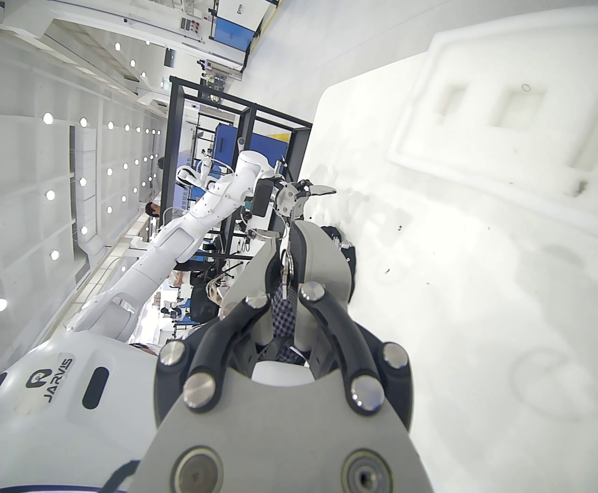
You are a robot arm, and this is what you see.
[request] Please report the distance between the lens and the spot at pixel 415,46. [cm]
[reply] That's 106.9 cm.
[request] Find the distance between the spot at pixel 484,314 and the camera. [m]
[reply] 0.265 m, roughly.
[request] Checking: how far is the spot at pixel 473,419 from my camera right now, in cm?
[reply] 25.6 cm from the camera.
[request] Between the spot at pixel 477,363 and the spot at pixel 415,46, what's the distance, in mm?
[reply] I'd say 1464 mm.
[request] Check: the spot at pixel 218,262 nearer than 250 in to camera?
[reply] Yes
